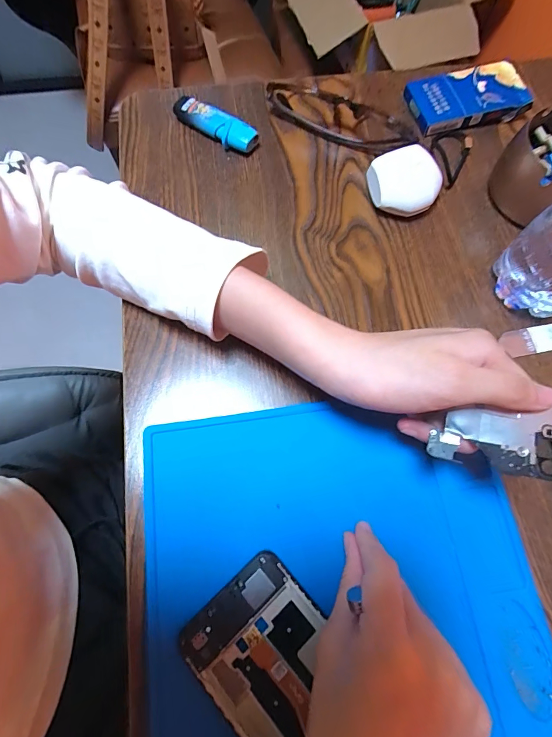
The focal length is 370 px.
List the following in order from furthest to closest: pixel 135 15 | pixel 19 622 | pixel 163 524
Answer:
pixel 135 15 → pixel 19 622 → pixel 163 524

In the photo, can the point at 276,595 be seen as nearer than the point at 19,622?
Yes

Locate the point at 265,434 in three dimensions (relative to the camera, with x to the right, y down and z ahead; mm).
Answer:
(-7, 45, 253)

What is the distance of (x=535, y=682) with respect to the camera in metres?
0.208

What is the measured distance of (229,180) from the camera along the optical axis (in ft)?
1.061

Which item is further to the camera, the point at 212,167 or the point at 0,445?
the point at 0,445

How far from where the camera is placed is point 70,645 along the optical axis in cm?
31.5

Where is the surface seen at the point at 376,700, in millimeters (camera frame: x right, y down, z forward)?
(39, 130, 145)

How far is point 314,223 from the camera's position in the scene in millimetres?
305

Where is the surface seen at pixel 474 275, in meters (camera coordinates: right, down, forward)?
(0.159, -0.075, 0.296)

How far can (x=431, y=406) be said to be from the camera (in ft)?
0.590

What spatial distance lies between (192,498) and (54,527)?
19.2 centimetres

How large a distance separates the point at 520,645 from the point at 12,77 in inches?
82.72

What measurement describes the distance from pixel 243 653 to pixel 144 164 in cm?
37.5

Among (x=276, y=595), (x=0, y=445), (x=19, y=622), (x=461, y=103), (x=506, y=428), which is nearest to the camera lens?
(x=506, y=428)

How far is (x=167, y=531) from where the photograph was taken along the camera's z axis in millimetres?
237

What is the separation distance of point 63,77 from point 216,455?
1.814 meters

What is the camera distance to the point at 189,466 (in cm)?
24.6

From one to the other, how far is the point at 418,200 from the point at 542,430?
0.201 metres

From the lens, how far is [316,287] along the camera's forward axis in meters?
0.290

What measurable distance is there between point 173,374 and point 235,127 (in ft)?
0.747

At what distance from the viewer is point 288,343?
200 mm
